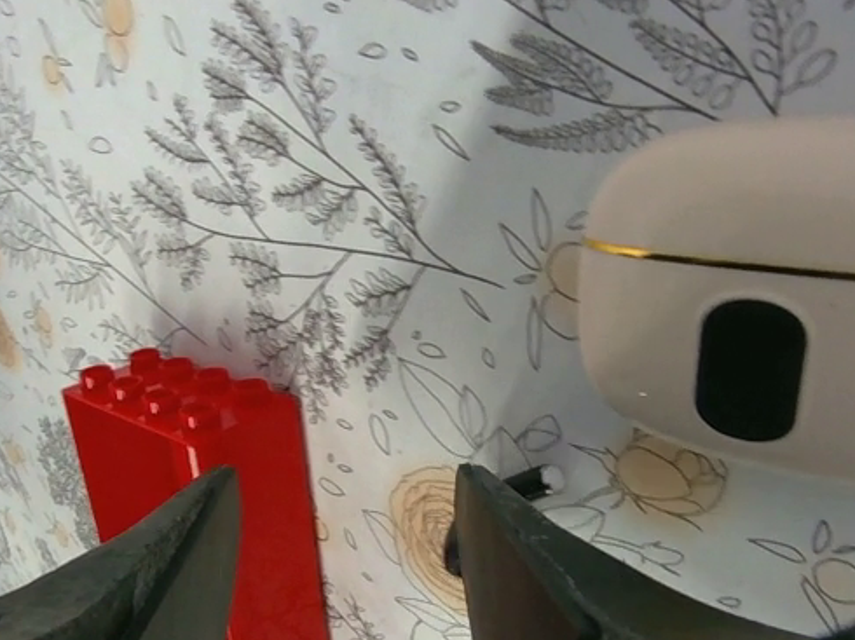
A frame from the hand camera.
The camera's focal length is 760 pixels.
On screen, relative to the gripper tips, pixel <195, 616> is lower.
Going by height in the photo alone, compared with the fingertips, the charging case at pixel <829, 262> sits higher.
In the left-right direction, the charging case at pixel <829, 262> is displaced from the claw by 2.1 inches right.
